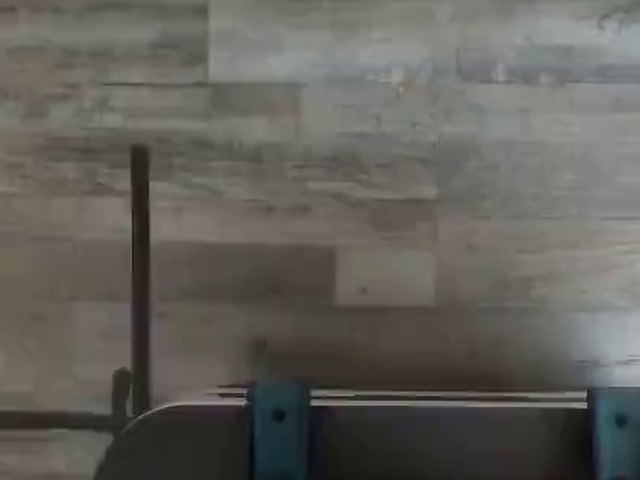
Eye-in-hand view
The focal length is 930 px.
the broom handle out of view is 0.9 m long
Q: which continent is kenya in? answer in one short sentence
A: kenya is in africa.
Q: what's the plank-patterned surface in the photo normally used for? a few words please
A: walking and standing on
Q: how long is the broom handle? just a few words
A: 0.9 m
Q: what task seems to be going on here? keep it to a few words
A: can't tell, no clear task
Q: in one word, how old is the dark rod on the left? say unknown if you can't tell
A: unknown
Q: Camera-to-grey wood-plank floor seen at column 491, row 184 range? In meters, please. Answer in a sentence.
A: The grey wood-plank floor seen at column 491, row 184 sits 0.981 m from the camera.
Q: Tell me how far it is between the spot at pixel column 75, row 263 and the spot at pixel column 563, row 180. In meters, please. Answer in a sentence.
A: From the spot at pixel column 75, row 263 to the spot at pixel column 563, row 180 it is 0.524 m.
